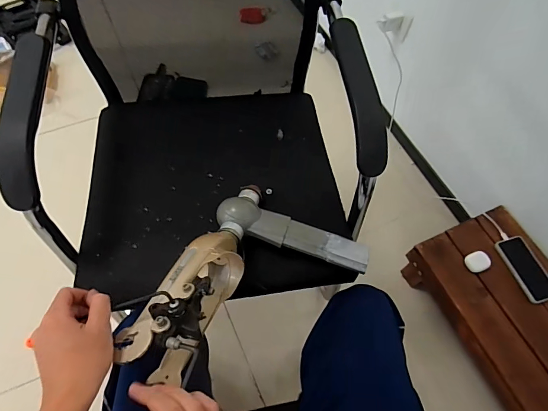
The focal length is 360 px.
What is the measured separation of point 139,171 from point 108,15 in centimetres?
119.2

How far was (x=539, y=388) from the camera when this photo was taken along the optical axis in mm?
800

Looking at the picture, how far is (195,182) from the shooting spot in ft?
2.294

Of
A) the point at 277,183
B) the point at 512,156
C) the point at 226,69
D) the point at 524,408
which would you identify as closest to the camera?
the point at 277,183

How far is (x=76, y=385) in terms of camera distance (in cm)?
33.3

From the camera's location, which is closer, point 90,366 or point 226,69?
point 90,366

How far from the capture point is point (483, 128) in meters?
0.967

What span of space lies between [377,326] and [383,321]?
0.013 meters

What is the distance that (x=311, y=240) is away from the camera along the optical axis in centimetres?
60.3

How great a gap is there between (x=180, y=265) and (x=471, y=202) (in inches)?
37.82

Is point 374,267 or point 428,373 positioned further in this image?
point 374,267

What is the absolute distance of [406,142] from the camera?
1271mm

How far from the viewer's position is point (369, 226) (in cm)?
116.1

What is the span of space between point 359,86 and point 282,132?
246 millimetres

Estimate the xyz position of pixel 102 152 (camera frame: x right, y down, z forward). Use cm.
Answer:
(-35.2, -10.9, 73.7)

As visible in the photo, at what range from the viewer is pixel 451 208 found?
45.94 inches

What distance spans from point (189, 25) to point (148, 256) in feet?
4.946

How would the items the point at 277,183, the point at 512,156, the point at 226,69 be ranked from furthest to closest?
the point at 226,69
the point at 512,156
the point at 277,183

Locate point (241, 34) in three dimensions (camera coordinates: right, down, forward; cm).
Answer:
(-14.1, -73.5, 155.4)

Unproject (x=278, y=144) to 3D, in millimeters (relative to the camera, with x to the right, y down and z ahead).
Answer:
(9, -124, 737)

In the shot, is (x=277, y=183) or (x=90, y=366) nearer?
(x=90, y=366)

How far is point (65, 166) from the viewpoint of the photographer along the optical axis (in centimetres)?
103.0

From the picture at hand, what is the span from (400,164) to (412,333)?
55.2cm
